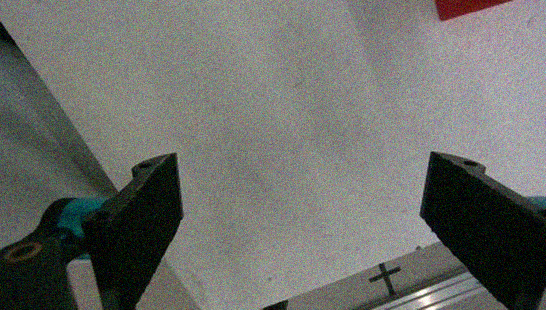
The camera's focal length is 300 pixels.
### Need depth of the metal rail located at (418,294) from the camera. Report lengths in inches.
about 31.0 inches

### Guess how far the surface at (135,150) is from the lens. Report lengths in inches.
about 5.3 inches

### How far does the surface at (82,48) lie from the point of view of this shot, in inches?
about 4.7 inches

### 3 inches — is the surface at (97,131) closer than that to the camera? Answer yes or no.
no

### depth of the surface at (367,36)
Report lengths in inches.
about 4.9 inches

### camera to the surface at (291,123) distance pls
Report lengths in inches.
about 5.3 inches

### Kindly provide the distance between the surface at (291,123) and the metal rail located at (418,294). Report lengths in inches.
about 33.4 inches

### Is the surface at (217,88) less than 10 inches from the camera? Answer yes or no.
yes

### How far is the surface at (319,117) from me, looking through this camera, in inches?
about 5.2 inches

